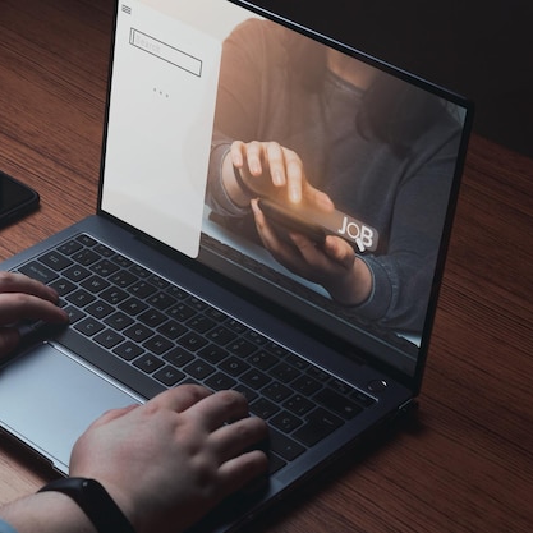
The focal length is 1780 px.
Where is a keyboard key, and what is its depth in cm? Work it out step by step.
Position in the image: (316, 427)
Endpoints: (295, 439), (335, 416)
Size in the image = √((335 - 295)² + (439 - 416)²) = 46 px
Real size ≈ 2.8 cm
Depth = focal length · real size / size in the image = 1780 · 2.8 / 46 = 108.3 cm
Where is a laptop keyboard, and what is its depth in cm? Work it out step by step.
Position in the image: (191, 344)
Endpoints: (30, 262), (341, 423)
Size in the image = √((341 - 30)² + (423 - 262)²) = 350 px
Real size ≈ 22.7 cm
Depth = focal length · real size / size in the image = 1780 · 22.7 / 350 = 115.4 cm
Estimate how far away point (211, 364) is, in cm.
113.5
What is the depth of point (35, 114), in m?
1.391
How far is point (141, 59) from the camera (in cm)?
119.5
